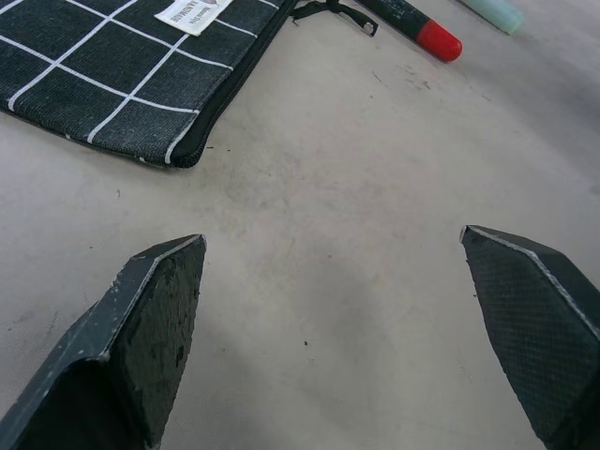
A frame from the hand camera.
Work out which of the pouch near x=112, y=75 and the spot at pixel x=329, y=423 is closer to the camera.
the spot at pixel x=329, y=423
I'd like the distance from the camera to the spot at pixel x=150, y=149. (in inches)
around 5.7 inches
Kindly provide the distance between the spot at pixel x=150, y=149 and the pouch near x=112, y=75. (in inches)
around 1.8 inches
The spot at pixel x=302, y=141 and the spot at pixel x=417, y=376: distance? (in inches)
around 4.5 inches
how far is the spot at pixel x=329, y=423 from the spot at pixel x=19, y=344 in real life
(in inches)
around 3.7 inches
